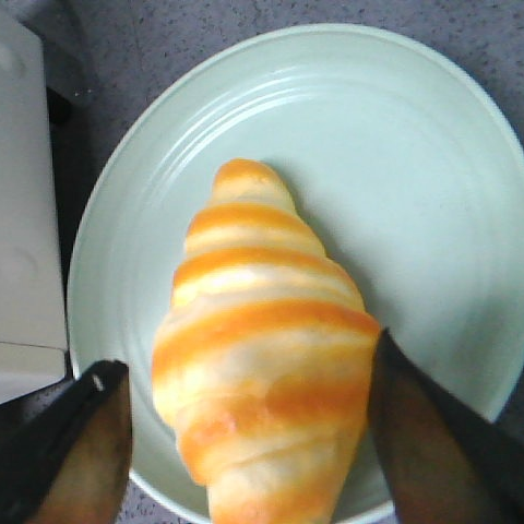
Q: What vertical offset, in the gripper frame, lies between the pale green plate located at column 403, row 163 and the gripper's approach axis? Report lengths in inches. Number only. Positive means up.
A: +1.1
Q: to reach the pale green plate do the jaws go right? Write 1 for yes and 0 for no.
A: 1
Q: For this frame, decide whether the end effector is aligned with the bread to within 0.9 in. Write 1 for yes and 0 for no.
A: 1
